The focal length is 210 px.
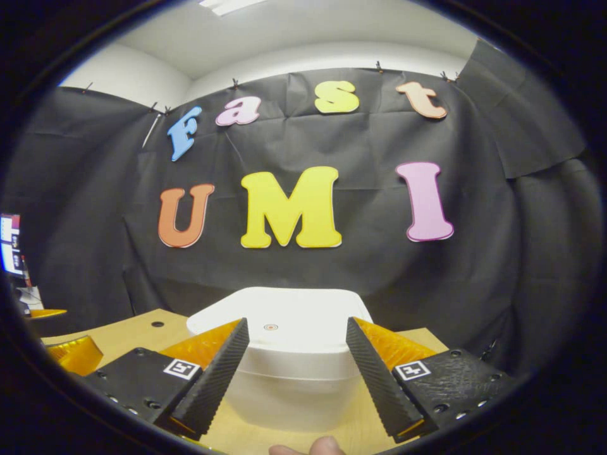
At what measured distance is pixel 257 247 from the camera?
2.281 ft

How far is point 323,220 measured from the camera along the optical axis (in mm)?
663

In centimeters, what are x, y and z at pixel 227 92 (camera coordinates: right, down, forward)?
(-43.6, -89.4, 84.4)

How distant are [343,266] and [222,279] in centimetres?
44.1

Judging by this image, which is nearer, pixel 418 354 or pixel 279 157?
pixel 418 354

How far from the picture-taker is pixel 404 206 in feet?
1.943

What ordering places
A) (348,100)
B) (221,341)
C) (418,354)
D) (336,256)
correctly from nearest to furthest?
(418,354) → (221,341) → (336,256) → (348,100)

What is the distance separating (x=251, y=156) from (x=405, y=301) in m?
0.843

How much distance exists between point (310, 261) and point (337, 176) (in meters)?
0.346

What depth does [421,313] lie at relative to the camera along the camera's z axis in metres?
0.559

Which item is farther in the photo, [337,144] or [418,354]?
[337,144]

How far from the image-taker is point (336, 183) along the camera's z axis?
0.670 meters

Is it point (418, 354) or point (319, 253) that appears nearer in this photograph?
point (418, 354)

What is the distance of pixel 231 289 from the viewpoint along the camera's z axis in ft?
2.215

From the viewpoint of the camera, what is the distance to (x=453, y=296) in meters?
0.525

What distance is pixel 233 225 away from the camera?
0.723 m

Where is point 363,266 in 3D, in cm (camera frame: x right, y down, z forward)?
(19.1, 14.2, 60.9)

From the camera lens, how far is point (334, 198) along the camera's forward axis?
2.178 ft

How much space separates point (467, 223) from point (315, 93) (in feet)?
2.946

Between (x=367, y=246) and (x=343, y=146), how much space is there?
423 mm

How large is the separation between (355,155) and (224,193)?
534 millimetres

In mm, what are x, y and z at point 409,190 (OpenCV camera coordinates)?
(352, -142, 592)

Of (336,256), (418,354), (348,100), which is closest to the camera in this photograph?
(418,354)
